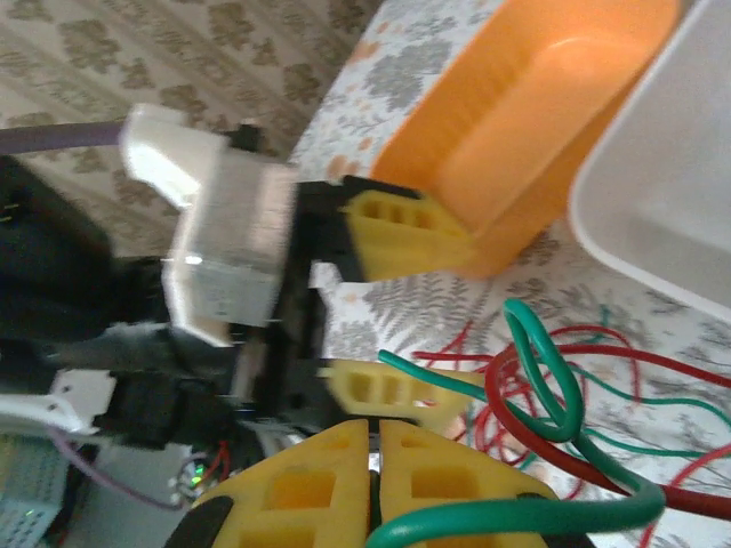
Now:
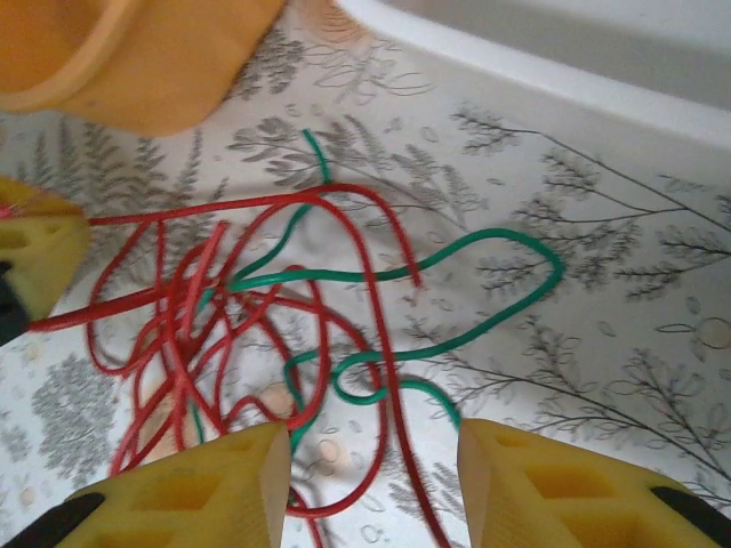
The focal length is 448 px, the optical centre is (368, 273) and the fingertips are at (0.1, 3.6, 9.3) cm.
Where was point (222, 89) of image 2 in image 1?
[509, 259]
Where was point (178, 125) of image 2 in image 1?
[480, 274]
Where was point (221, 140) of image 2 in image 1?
[503, 286]
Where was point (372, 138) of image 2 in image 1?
[593, 298]
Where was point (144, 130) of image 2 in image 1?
[465, 276]
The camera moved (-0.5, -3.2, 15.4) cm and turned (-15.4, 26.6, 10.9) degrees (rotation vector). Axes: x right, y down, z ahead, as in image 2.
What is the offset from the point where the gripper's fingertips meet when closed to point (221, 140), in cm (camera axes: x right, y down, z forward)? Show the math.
Same point in image 1: (503, 286)
Lens distortion: small
Without the rotation = (503, 286) rotated by (15.4, -26.6, -10.9) degrees = (279, 157)
Disparity in x = 279 - 221 = 58 px
Pixels from centre = 279 - 368 = -89 px
Depth = (focal length · move right - pixels from centre · move ahead) / disparity = (448 · (-0.5) - (-89) · 15.4) / 58 = (-224 - (-1370.6)) / 58 = 1146.6 / 58 = 19.8 cm
Right of the camera = (x - centre x) · depth / focal length = (221 - 368) · 19.8 / 448 = -6.5 cm
Down from the camera = (y - centre y) · depth / focal length = (140 - 273) · 19.8 / 448 = -5.9 cm
Offset = (right, down, depth) - fingertips = (-6.5, -5.9, 19.8) - (0.1, 3.6, 9.3) = (-6.6, -9.5, 10.5) cm
Between the fingers? no
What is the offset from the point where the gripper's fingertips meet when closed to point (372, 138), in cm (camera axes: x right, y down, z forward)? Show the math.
Same point in image 1: (593, 298)
Lens distortion: small, but the parallax is too slight for a reliable depth
Depth ≈ 16.6 cm
Right of the camera = (x - centre x) · depth / focal length = (372 - 368) · 16.6 / 448 = 0.1 cm
Down from the camera = (y - centre y) · depth / focal length = (138 - 273) · 16.6 / 448 = -5.0 cm
Offset = (right, down, depth) - fingertips = (0.1, -5.0, 16.6) - (0.1, 3.6, 9.3) = (0.0, -8.6, 7.3) cm
Between the fingers? no
